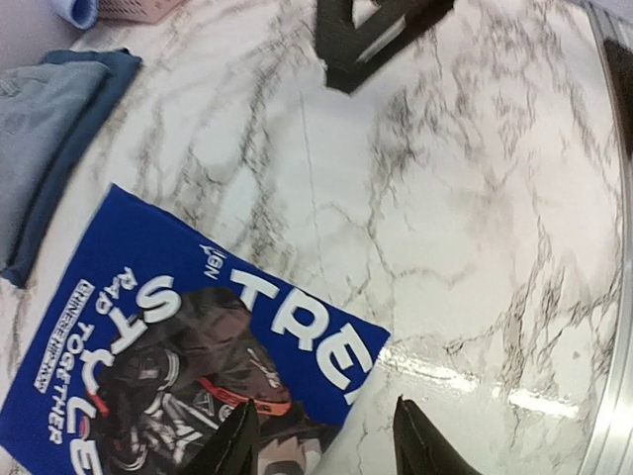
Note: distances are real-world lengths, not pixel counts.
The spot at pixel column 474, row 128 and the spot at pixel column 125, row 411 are 0.313 m apart.
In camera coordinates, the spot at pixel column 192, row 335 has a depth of 0.180 m.
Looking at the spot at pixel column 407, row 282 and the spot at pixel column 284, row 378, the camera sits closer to the spot at pixel column 284, row 378.
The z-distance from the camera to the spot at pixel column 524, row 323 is 0.186 m.
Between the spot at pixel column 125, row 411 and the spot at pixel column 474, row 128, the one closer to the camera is the spot at pixel column 125, row 411.
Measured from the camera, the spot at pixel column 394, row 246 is 0.210 m away.
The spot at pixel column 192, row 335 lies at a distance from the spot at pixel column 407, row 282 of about 0.134 m.
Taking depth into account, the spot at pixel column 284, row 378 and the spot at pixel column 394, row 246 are 0.105 m apart.
